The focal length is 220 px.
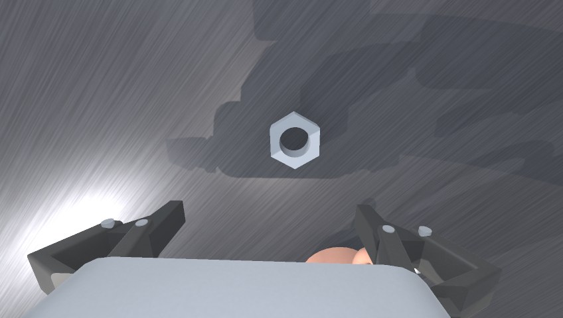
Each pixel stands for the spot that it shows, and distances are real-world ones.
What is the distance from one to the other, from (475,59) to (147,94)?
0.716ft

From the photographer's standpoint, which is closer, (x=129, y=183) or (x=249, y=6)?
(x=249, y=6)

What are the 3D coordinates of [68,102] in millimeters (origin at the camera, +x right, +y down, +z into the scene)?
(-150, -40, 152)

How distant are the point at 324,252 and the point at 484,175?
13.6 cm

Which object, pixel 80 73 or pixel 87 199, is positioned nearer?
pixel 80 73

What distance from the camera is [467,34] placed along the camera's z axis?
134 mm

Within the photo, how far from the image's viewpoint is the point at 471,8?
129 millimetres

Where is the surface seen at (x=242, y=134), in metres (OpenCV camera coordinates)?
(-0.028, -0.018, 0.157)

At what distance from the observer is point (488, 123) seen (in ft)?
0.494

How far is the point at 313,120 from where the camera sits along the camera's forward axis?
15.2 centimetres

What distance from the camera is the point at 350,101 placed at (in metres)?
0.148

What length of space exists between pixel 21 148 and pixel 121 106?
90 mm

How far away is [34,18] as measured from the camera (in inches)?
5.35

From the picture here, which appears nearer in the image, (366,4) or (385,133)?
(366,4)

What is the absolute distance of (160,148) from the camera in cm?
16.1

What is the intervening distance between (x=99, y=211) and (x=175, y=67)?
0.137m

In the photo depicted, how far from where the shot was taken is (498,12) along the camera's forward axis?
13.0cm

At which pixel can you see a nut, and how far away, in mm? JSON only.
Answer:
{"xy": [300, 154], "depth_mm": 148}
